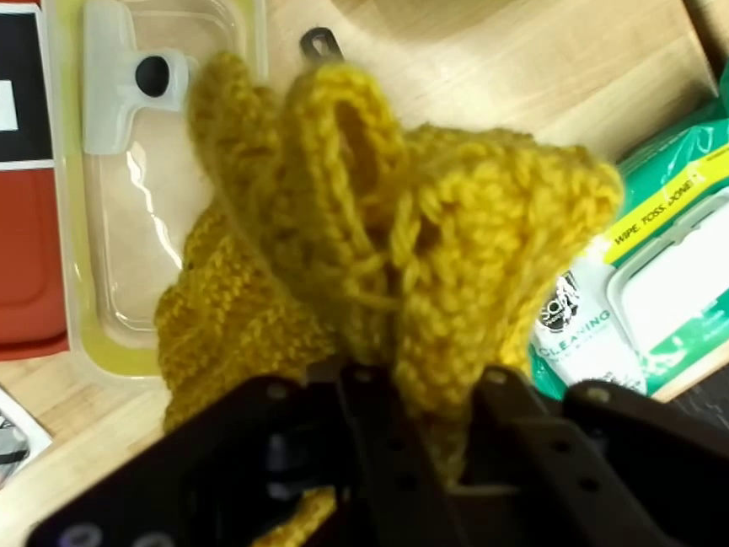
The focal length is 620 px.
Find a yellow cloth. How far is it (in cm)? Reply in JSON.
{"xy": [384, 241], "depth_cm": 13.4}
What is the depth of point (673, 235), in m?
0.392
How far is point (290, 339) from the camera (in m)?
0.155
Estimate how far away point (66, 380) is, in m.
0.413
